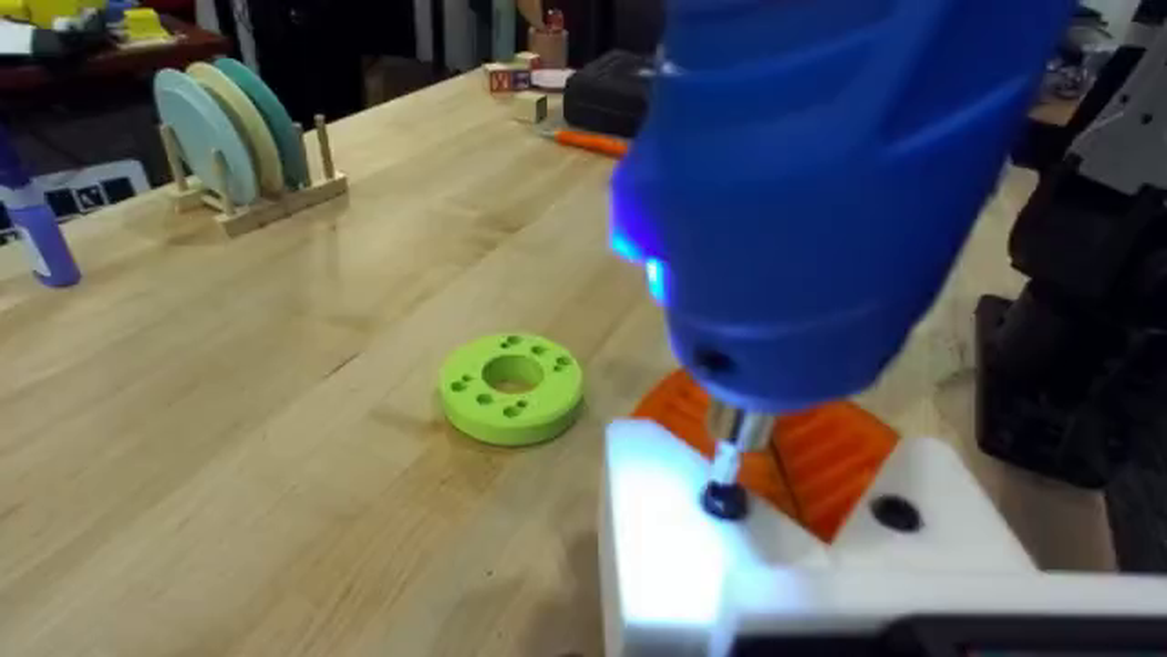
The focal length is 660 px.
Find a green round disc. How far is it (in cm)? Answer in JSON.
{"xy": [513, 375], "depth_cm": 42.5}
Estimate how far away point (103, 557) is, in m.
0.312
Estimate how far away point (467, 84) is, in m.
0.955
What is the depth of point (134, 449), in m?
0.365
